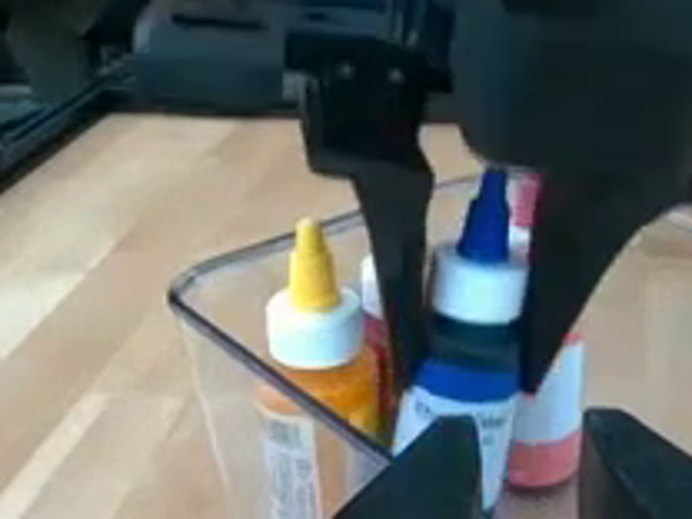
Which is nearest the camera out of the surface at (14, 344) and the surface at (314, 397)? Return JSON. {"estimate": "surface at (314, 397)"}
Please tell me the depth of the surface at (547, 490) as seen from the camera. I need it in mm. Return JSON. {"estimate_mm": 376}
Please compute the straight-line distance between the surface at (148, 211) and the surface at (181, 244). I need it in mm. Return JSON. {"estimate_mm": 52}
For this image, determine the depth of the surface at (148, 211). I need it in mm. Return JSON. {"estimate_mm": 632}
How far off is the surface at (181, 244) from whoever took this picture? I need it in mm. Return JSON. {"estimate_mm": 591}
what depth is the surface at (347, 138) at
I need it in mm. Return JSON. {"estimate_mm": 258}
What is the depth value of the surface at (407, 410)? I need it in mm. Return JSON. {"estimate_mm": 299}
